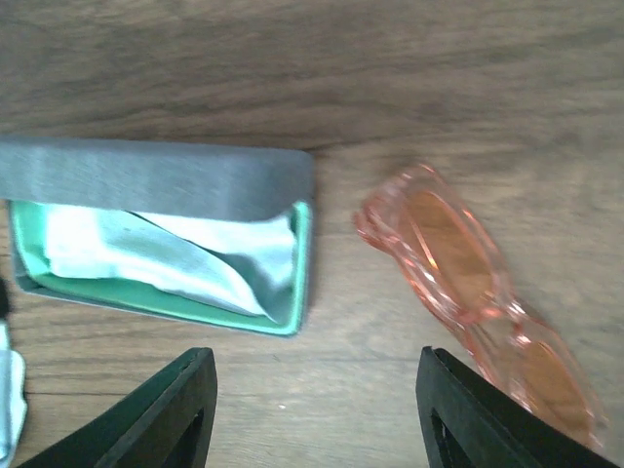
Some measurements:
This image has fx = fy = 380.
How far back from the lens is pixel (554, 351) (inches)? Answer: 6.5 inches
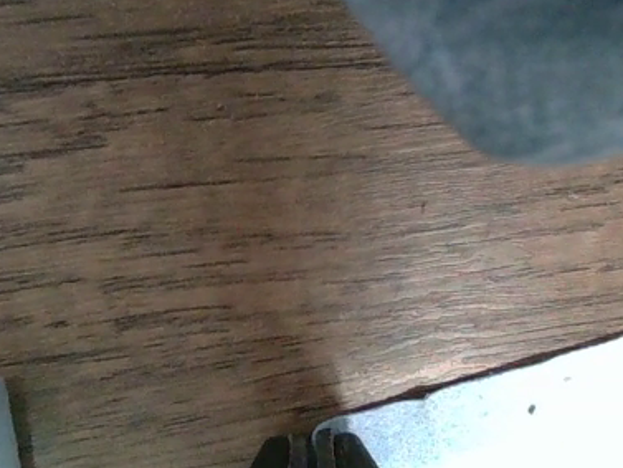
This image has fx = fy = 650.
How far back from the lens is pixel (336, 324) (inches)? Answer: 3.5 inches
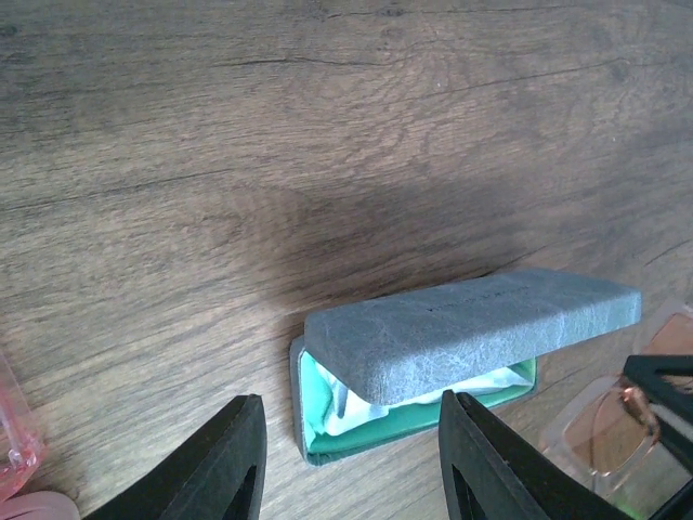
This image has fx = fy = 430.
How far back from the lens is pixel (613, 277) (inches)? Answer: 12.9 inches
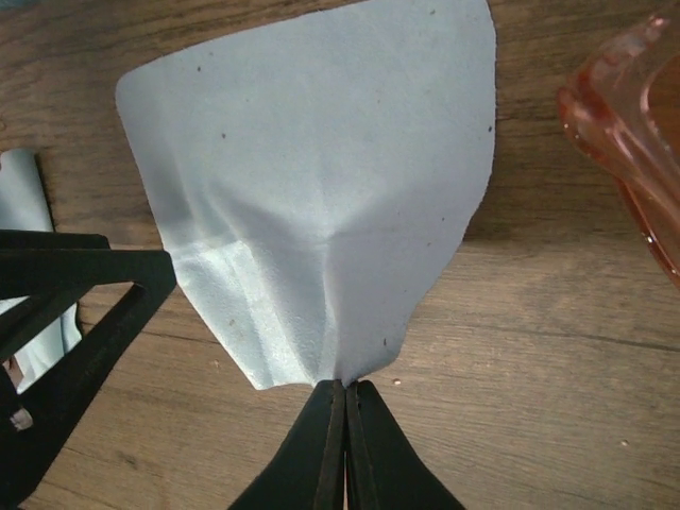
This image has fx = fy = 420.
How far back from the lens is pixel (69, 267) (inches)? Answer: 4.5 inches
